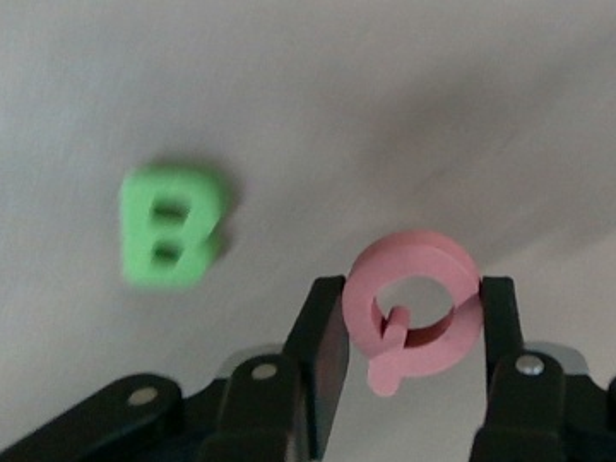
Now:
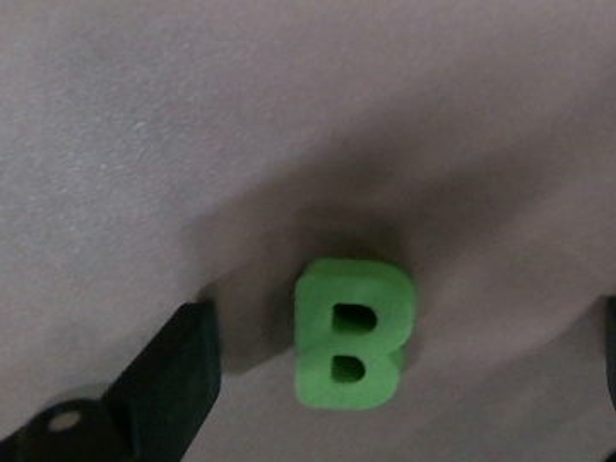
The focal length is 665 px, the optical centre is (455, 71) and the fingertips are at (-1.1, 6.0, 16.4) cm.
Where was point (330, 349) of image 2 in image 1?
[151, 238]
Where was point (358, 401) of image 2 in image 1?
[175, 279]
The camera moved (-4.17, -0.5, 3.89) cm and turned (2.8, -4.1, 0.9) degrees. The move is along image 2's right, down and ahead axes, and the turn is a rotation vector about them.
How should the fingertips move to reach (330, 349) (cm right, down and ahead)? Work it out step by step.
In image 1: (151, 238)
Lens distortion: small
Corrected for the turn = (151, 238) rotated by (-2.8, 4.1, -0.9) degrees = (206, 272)
Parallax in x = 206 - 330 = -124 px
Pixels from centre = 206 - 455 = -249 px
Depth = (focal length * move right - pixels from centre * move ahead) / parallax = (665 * (-4.17) - (-249) * 3.89) / (-124) = (-2773.05 - (-968.61)) / (-124) = -1804.44 / (-124) = 14.6 cm
Right of the camera = (x - centre x) * depth / focal length = (330 - 455) * 14.6 / 665 = -2.7 cm
Down from the camera = (y - centre y) * depth / focal length = (349 - 71) * 14.6 / 665 = 6.1 cm
Offset = (right, down, depth) - fingertips = (-2.7, 6.1, 14.6) - (-1.1, 6.0, 16.4) = (-1.6, 0.1, -1.8) cm
Would closing now pinch that exact spot? yes
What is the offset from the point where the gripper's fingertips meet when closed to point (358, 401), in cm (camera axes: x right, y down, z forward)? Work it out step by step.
In image 1: (175, 279)
Lens distortion: small
Corrected for the turn = (175, 279) rotated by (-2.8, 4.1, -0.9) degrees = (229, 313)
Parallax in x = 229 - 358 = -129 px
Pixels from centre = 229 - 455 = -226 px
Depth = (focal length * move right - pixels from centre * move ahead) / parallax = (665 * (-4.17) - (-226) * 3.89) / (-129) = (-2773.05 - (-879.14)) / (-129) = -1893.91 / (-129) = 14.7 cm
Right of the camera = (x - centre x) * depth / focal length = (358 - 455) * 14.7 / 665 = -2.1 cm
Down from the camera = (y - centre y) * depth / focal length = (401 - 71) * 14.7 / 665 = 7.3 cm
Offset = (right, down, depth) - fingertips = (-2.1, 7.3, 14.7) - (-1.1, 6.0, 16.4) = (-1.0, 1.3, -1.7) cm
Would closing now pinch that exact spot? maybe
